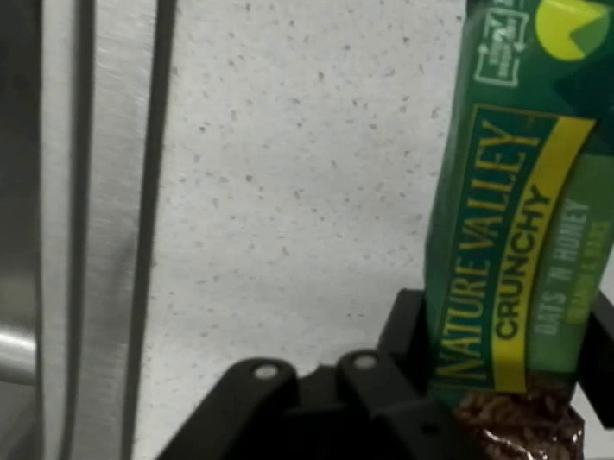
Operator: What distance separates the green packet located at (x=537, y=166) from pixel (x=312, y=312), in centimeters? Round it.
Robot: 19
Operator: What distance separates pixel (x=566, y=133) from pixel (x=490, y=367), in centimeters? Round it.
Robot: 5
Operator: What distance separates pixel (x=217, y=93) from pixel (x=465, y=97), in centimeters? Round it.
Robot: 16
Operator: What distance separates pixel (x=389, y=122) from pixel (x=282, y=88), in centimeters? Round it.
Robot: 4
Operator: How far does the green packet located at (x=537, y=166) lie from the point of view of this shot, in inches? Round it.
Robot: 5
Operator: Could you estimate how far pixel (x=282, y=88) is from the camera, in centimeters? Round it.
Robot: 26
